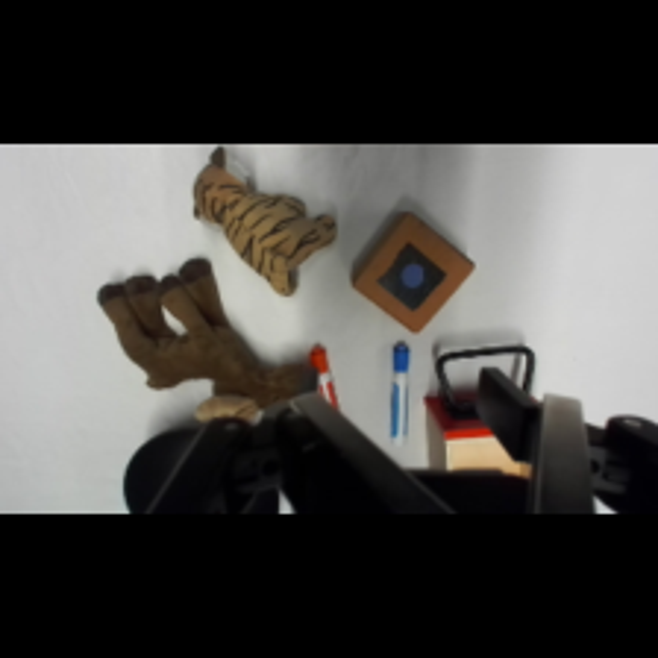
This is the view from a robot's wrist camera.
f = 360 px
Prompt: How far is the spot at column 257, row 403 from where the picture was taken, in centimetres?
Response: ~38.0 cm

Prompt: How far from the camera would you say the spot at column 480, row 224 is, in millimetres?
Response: ~371 mm

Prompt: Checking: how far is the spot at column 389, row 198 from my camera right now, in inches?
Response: ~14.4 in

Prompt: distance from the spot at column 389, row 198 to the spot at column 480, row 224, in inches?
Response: ~3.9 in

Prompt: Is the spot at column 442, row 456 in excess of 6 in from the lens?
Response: yes

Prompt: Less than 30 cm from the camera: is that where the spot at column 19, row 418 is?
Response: no

